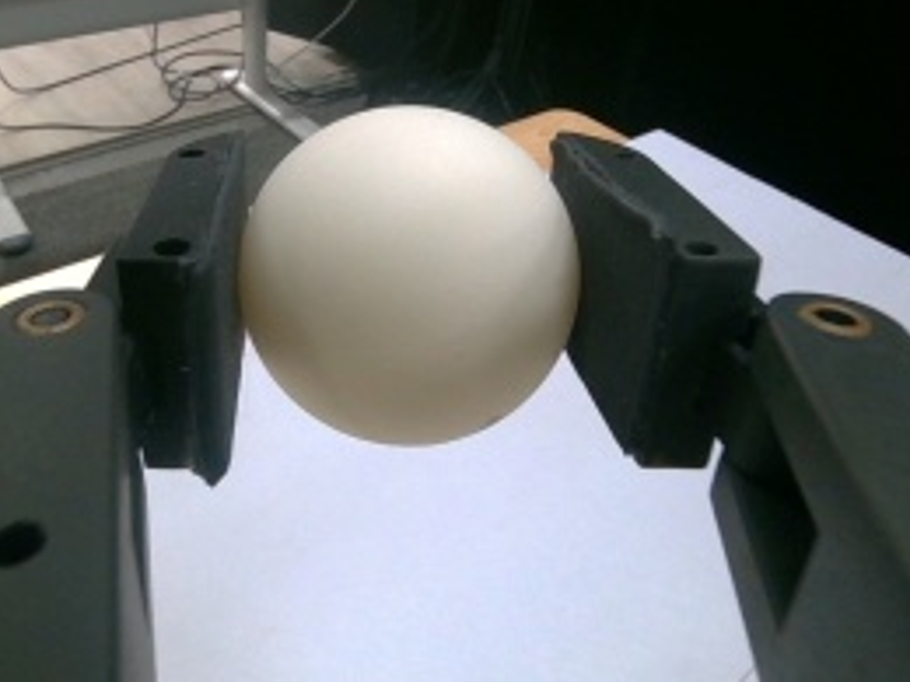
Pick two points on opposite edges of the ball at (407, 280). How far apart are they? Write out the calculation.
Real size ≈ 4.6 cm
Endpoints: (407, 106), (407, 442)
Size in pixels = 442 - 106 = 336 px
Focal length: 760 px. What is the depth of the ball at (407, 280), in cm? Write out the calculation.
Distance = focal length × real size / size in pixels = 760 × 4.6 / 336 = 10.4 cm
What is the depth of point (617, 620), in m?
0.30
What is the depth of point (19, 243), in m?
1.52
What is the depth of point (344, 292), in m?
0.09
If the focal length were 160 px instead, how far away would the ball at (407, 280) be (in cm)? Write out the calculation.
Distance = focal length × real size / size in pixels = 160 × 4.6 / 336 = 2.2 cm
